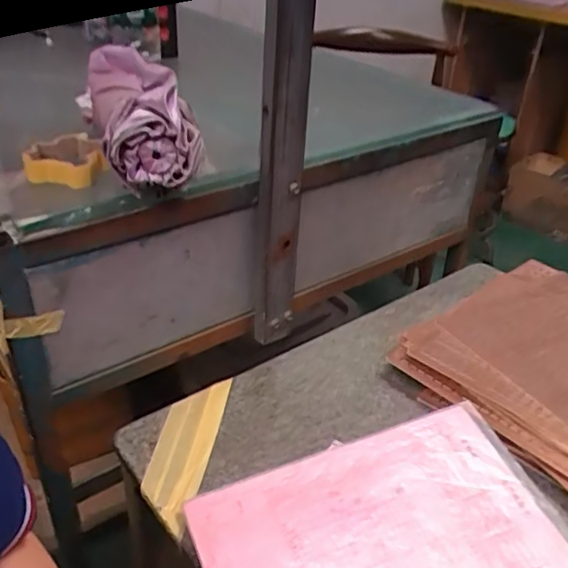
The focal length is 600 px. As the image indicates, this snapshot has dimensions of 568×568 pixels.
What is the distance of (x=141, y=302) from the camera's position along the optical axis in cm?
56.9

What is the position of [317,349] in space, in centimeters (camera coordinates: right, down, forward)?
(4.0, 7.8, 71.6)

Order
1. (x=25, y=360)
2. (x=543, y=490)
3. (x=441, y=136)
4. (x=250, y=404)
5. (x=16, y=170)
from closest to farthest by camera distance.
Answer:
1. (x=25, y=360)
2. (x=543, y=490)
3. (x=250, y=404)
4. (x=441, y=136)
5. (x=16, y=170)

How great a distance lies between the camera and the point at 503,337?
2.262 ft

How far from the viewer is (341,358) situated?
710mm

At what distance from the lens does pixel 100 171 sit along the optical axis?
55.5cm

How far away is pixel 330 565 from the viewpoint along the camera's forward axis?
48.6cm

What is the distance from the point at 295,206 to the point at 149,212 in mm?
154

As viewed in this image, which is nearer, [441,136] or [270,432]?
[270,432]

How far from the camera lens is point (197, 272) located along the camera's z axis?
59.2cm

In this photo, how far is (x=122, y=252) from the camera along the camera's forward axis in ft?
1.747

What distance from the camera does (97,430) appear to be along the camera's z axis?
3.451 ft

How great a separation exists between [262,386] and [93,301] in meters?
0.228

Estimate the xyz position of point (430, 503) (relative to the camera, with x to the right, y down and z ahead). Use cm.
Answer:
(13.2, 19.7, 53.8)

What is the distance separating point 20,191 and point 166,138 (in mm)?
498

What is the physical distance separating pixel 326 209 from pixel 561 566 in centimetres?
40.5

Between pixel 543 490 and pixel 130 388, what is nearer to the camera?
pixel 543 490

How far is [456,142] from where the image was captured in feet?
2.538

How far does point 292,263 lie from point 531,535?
0.342 meters

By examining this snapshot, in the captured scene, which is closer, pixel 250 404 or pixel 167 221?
pixel 167 221

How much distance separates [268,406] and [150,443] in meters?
0.131

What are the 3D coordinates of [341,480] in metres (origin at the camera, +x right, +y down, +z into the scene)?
(0.052, 0.178, 0.541)

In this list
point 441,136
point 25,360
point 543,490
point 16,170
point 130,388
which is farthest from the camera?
point 130,388
